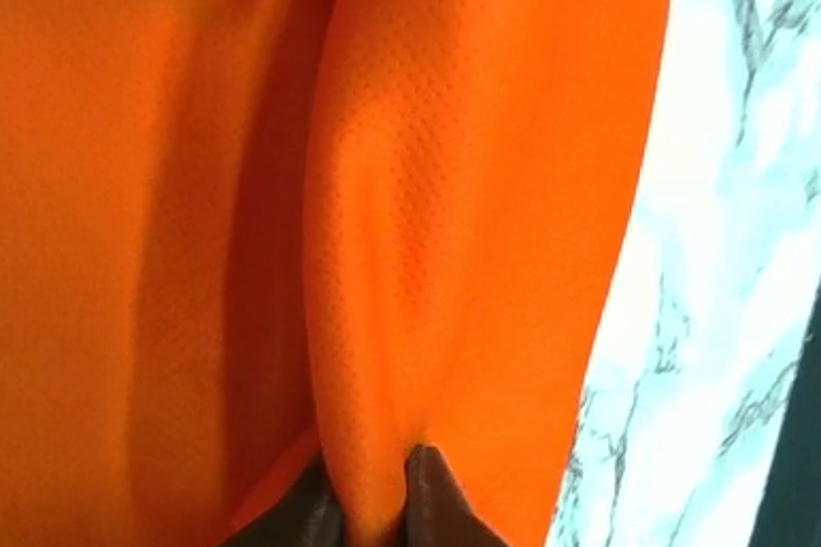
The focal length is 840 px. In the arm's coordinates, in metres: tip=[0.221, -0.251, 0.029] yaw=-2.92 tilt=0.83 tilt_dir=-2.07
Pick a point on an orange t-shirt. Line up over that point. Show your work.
Orange t-shirt: at (175, 169)
Where the gripper would land: (341, 439)
Offset right in the picture ≈ -0.032 m
Offset up in the picture ≈ 0.052 m
Picture right, in the arm's axes = (cos(yaw), sin(yaw)) = (cos(-2.92), sin(-2.92)) = (-0.976, -0.220)
Picture up, in the arm's axes = (-sin(yaw), cos(yaw)) = (0.220, -0.976)
Move = offset right × picture right + offset up × picture up = -0.032 × (-0.976, -0.220) + 0.052 × (0.220, -0.976) = (0.043, -0.044) m
New position = tip + move = (0.221, -0.251) + (0.043, -0.044) = (0.264, -0.295) m
Length of the move = √(0.043² + (-0.044)²) = 0.062 m
Lined up already (within 0.02 m)? 0.062 ≥ 0.02, so no
